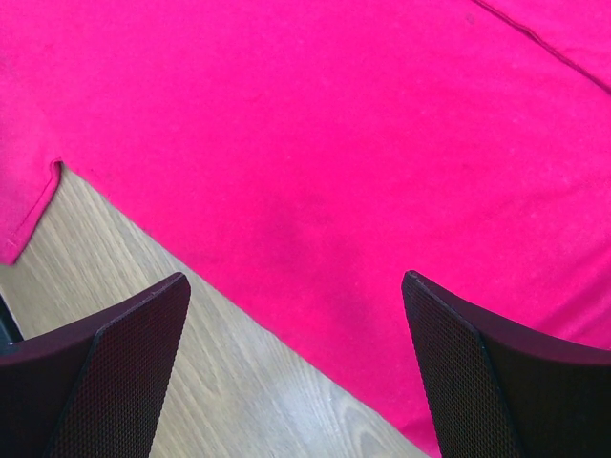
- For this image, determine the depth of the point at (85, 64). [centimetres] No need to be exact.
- Approx. 29 centimeters
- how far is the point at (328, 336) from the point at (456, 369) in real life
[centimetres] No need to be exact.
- Approx. 18 centimeters
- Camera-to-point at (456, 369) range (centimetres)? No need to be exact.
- Approx. 10 centimeters
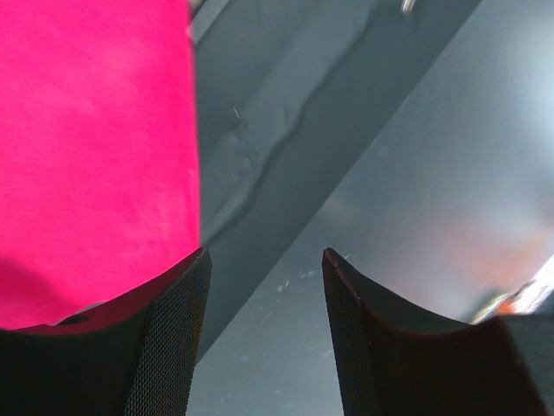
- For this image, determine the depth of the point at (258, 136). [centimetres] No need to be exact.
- Approx. 19 centimeters
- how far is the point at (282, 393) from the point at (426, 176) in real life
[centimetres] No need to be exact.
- Approx. 23 centimeters
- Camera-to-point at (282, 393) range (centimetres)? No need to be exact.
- Approx. 31 centimeters
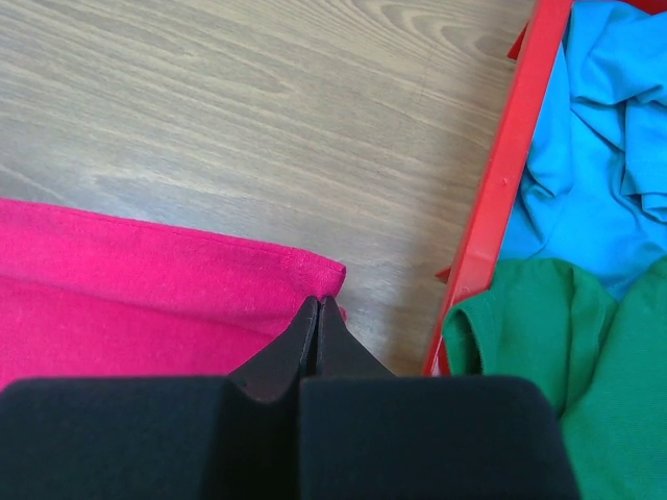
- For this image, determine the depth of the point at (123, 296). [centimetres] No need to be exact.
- Approx. 21 centimeters
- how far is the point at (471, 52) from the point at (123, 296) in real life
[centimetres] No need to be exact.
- Approx. 25 centimeters
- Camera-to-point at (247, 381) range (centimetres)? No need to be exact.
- Approx. 8 centimeters
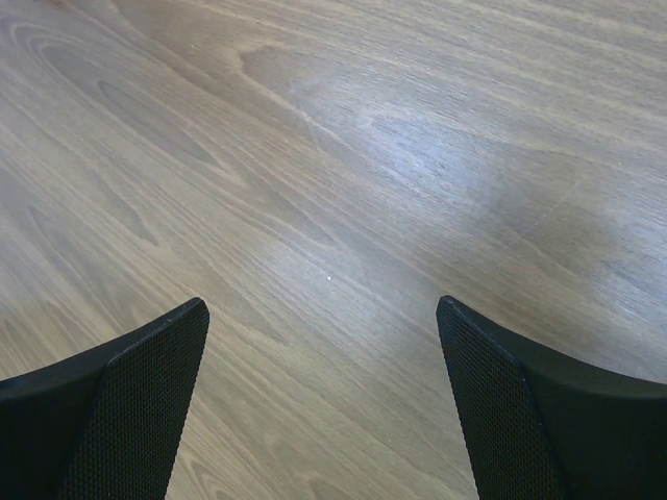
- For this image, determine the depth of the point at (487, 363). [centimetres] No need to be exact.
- Approx. 10 centimeters
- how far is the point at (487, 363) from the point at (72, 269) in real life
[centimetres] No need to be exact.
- Approx. 39 centimeters
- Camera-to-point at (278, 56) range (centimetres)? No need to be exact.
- Approx. 25 centimeters
